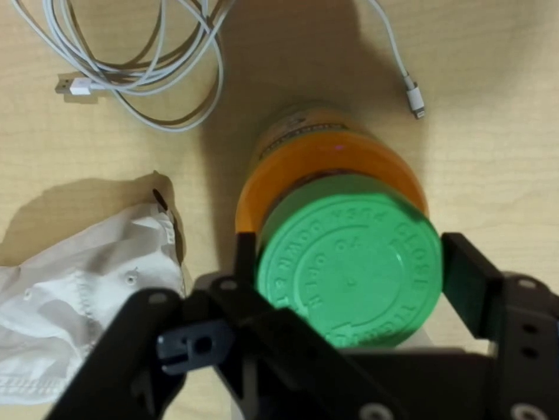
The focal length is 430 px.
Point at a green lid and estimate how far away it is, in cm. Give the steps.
Location: (351, 256)
Endpoints: (274, 208), (430, 311)
Size in pixels = √((430 − 274)² + (311 − 208)²) = 187 px
Physical size ≈ 6.8 cm
Depth = focal length × physical size ÷ size in pixels = 430 × 6.8 ÷ 187 = 15.6 cm
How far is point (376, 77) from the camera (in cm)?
31.0
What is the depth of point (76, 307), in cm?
29.1
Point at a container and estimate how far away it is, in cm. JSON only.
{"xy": [332, 208], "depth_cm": 14.9}
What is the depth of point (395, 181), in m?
0.185
